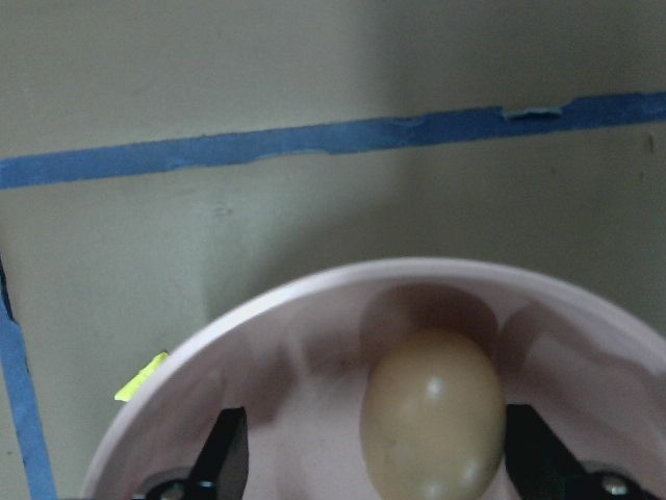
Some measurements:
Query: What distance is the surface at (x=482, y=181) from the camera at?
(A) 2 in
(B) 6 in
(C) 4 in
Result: B
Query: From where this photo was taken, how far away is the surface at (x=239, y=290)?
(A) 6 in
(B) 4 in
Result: A
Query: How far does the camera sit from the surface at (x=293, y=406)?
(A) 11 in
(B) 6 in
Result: B
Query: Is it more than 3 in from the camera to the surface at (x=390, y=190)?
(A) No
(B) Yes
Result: B
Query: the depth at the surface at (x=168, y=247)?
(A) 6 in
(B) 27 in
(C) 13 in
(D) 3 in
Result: A
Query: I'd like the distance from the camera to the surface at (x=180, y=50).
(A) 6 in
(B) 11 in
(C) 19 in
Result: A
